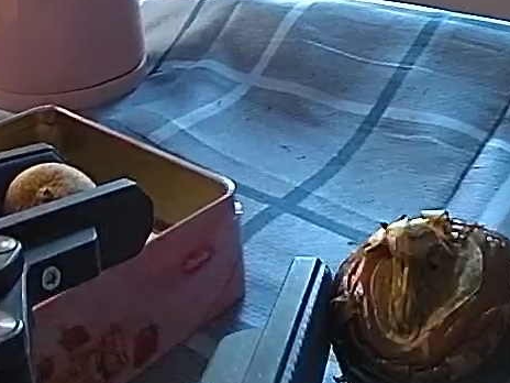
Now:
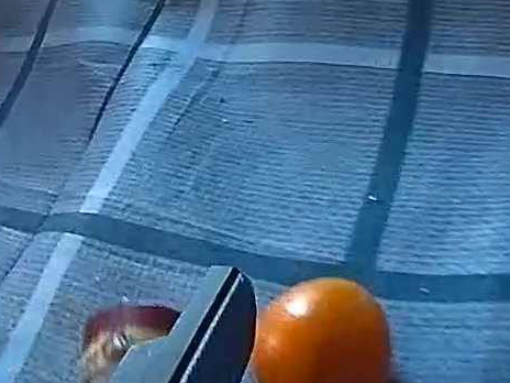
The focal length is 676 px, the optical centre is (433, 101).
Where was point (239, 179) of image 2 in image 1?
out of view
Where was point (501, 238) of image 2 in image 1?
out of view
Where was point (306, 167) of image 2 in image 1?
out of view
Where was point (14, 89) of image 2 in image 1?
[353, 142]
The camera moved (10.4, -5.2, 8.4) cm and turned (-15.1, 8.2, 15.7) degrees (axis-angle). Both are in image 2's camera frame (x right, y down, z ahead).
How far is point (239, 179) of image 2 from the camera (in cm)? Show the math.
Same point in image 1: out of view, so can't triangulate
Depth ≈ 23.4 cm
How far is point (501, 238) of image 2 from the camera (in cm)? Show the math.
Same point in image 1: out of view, so can't triangulate
Depth ≈ 20.3 cm
